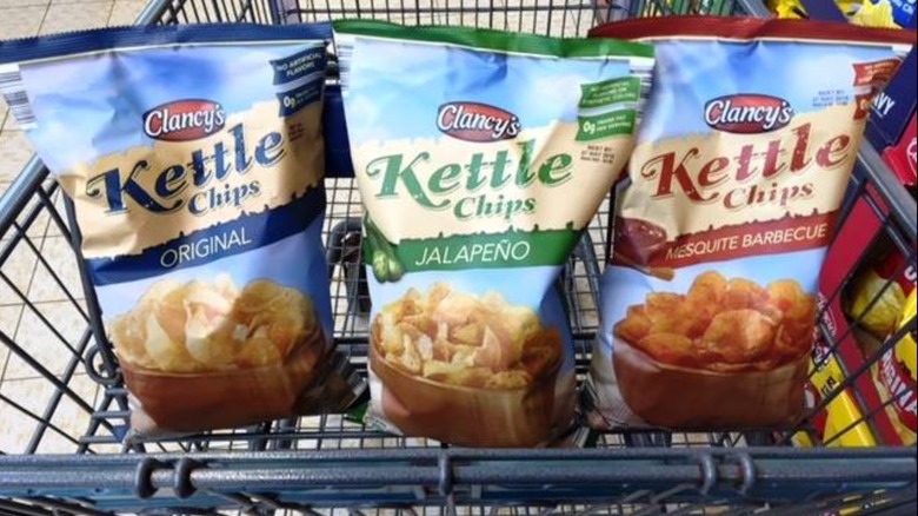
<question>Compute the depth of the crinkled plastic packaging at pixel <480, 216> in camera coordinates. [millimeters] Number only.</question>
<answer>866</answer>
<question>How far is the red snack package at pixel <731, 215> from where the picture was taken? [millimeters] Number only.</question>
<answer>879</answer>
<question>What depth does the camera see pixel <777, 53> at? [millimeters] Number only.</question>
<answer>854</answer>
